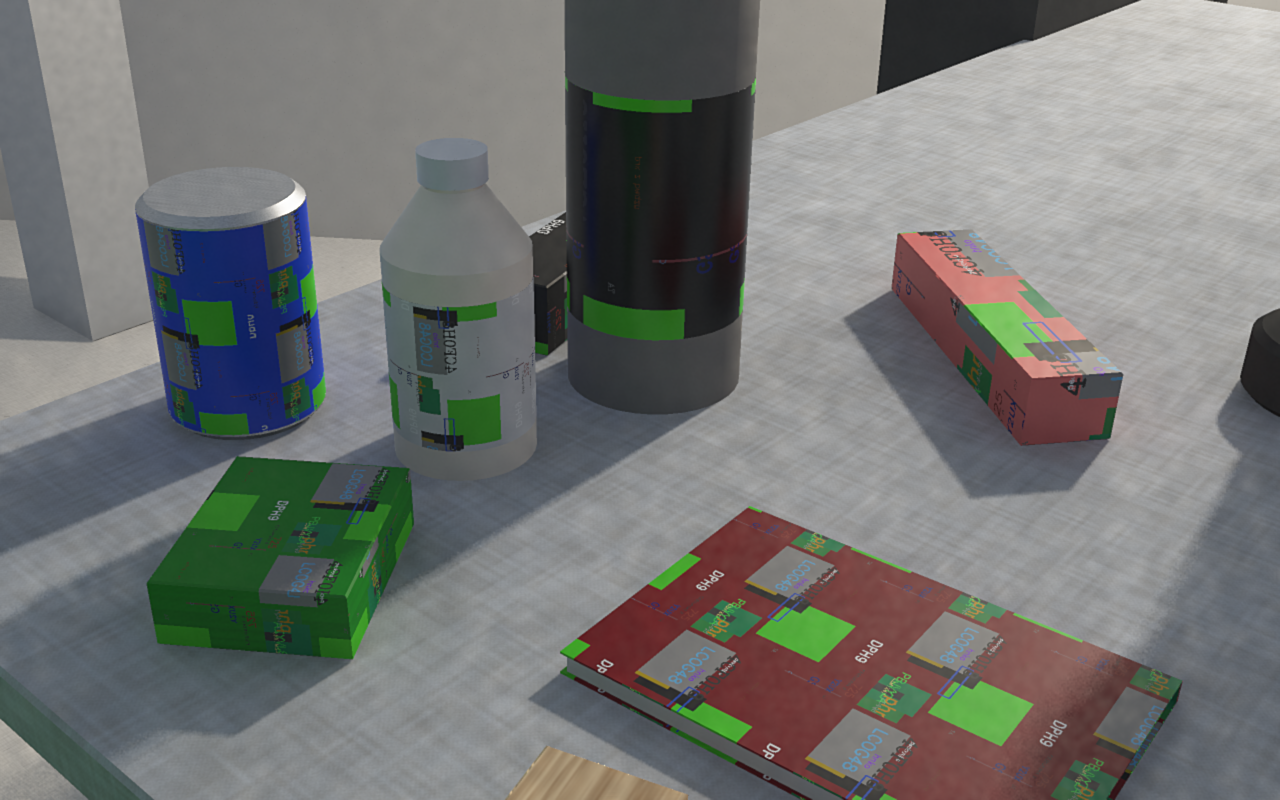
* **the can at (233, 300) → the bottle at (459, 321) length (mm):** 107
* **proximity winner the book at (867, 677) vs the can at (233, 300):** book
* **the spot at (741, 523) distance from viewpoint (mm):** 571
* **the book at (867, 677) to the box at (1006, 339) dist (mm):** 244
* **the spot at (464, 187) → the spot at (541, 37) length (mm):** 2260
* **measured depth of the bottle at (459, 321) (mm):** 579
